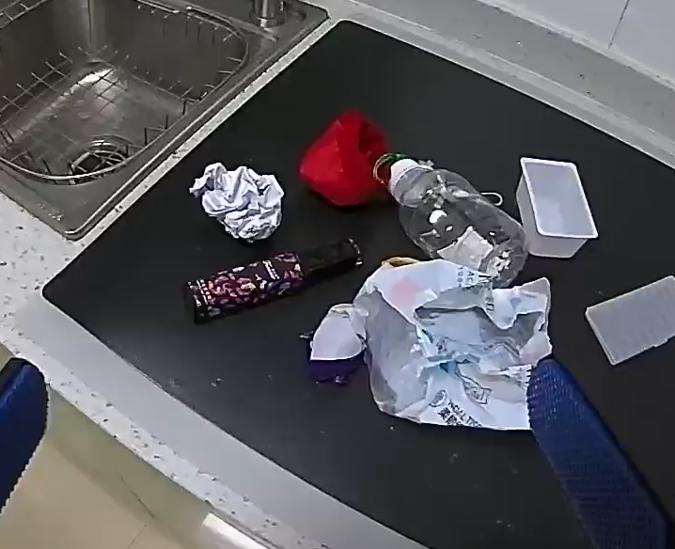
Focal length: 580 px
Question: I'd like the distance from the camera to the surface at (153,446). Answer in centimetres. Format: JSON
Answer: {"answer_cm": 32.5}

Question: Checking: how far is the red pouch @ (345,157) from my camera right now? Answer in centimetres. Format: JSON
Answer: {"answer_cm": 41.4}

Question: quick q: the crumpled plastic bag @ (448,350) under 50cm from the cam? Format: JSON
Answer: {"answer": true}

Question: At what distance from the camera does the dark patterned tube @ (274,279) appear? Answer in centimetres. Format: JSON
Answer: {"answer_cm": 37.6}

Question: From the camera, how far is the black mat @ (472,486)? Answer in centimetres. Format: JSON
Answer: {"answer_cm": 33.4}

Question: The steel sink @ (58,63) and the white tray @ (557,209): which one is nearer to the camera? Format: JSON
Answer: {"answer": "white tray"}

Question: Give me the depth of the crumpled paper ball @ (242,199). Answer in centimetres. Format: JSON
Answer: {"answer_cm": 39.1}

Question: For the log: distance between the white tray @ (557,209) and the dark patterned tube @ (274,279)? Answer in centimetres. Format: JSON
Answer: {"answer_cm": 24.0}

